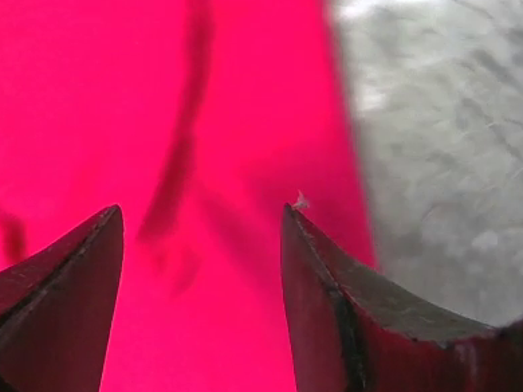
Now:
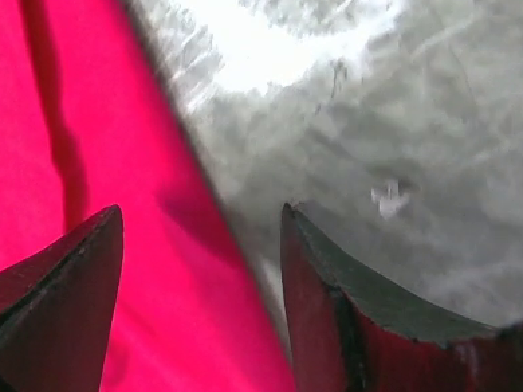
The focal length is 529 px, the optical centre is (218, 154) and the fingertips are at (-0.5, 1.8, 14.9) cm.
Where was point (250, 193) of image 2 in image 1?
[390, 109]
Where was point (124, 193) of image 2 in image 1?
[247, 93]
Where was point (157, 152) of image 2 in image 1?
[300, 54]
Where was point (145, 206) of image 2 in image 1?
[263, 111]
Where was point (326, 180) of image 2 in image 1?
[481, 104]
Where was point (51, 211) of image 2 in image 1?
[164, 98]
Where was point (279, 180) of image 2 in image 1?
[428, 99]
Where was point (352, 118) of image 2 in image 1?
out of view
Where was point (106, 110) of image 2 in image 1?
[257, 6]
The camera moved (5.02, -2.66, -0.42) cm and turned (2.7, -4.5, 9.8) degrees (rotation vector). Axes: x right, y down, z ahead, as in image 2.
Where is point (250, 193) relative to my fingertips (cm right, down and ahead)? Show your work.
Match in image 1: (390, 109)
Lens distortion: small
Corrected for the turn = (390, 109) rotated by (-2.7, 4.5, -9.8) degrees = (428, 100)
Parallax in x = 428 - 250 = 178 px
Pixels from centre = 428 - 218 = 210 px
Depth = (focal length * move right - pixels from centre * move ahead) / parallax = (529 * 5.02 - 210 * (-0.42)) / 178 = (2655.58 - (-88.2)) / 178 = 2743.78 / 178 = 15.4 cm
Right of the camera = (x - centre x) * depth / focal length = (250 - 218) * 15.4 / 529 = 0.9 cm
Down from the camera = (y - centre y) * depth / focal length = (193 - 154) * 15.4 / 529 = 1.1 cm
Offset = (right, down, depth) - fingertips = (0.9, 1.1, 15.4) - (-0.5, 1.8, 14.9) = (1.4, -0.7, 0.5) cm
Between the fingers? maybe
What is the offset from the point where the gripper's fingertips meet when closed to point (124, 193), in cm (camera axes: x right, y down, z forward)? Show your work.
Match in image 1: (247, 93)
Lens distortion: small
Corrected for the turn = (247, 93) rotated by (-2.7, 4.5, -9.8) degrees = (280, 110)
Parallax in x = 280 - 124 = 156 px
Pixels from centre = 280 - 218 = 62 px
Depth = (focal length * move right - pixels from centre * move ahead) / parallax = (529 * 5.02 - 62 * (-0.42)) / 156 = (2655.58 - (-26.04)) / 156 = 2681.62 / 156 = 17.2 cm
Right of the camera = (x - centre x) * depth / focal length = (124 - 218) * 17.2 / 529 = -3.1 cm
Down from the camera = (y - centre y) * depth / focal length = (193 - 154) * 17.2 / 529 = 1.3 cm
Offset = (right, down, depth) - fingertips = (-3.1, 1.3, 17.2) - (-0.5, 1.8, 14.9) = (-2.6, -0.5, 2.3) cm
Between the fingers? no
